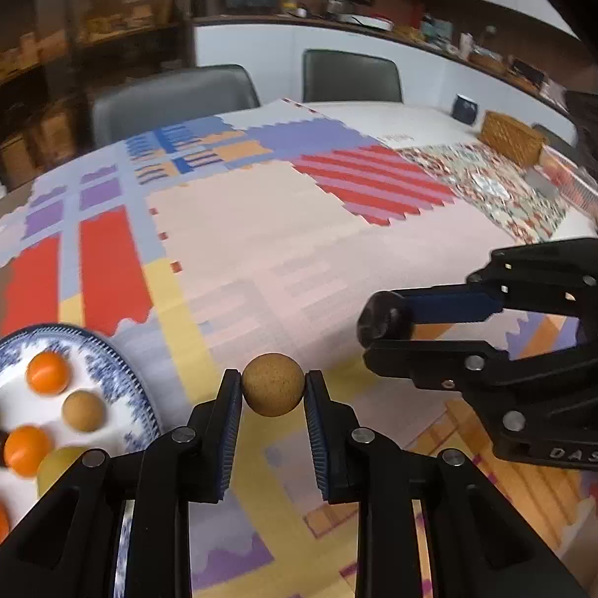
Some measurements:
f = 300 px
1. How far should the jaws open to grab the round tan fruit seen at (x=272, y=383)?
1.0 inches
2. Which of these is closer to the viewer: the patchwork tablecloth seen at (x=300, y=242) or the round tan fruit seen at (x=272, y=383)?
the round tan fruit
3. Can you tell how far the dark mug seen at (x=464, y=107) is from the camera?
25.6 inches
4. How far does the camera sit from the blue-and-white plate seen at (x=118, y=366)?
6.9 inches
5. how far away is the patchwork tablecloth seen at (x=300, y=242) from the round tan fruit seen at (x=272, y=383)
7.2 inches
